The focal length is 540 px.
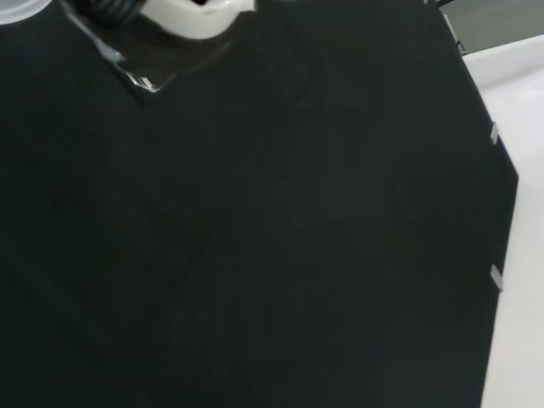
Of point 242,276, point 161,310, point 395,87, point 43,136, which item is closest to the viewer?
point 43,136

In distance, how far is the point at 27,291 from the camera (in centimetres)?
31.4

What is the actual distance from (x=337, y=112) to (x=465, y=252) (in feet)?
1.079

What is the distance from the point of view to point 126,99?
0.387 m

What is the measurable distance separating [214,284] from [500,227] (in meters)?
0.649

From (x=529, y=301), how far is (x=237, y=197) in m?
0.564

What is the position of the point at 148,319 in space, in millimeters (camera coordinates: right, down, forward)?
(-85, 80, 370)

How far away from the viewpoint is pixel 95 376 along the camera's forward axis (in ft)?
1.101

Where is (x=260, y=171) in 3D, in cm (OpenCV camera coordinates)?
(-1.0, -2.9, 48.1)

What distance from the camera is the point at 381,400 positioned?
1.836 feet

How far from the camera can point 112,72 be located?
0.382 m

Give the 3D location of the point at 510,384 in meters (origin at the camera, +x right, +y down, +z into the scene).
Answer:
(0.320, 0.244, 0.727)

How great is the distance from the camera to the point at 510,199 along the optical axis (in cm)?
96.5

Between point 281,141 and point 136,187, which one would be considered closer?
point 136,187

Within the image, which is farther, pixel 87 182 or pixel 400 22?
pixel 400 22

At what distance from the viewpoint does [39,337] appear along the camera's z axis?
0.315m

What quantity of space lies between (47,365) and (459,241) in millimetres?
608

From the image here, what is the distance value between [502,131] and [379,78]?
1.852 ft

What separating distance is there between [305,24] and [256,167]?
0.191m

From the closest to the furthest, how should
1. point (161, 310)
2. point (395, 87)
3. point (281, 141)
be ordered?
point (161, 310)
point (281, 141)
point (395, 87)

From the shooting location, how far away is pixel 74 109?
35.5cm

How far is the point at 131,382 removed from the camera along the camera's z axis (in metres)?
0.353

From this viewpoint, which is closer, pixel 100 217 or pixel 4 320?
pixel 4 320
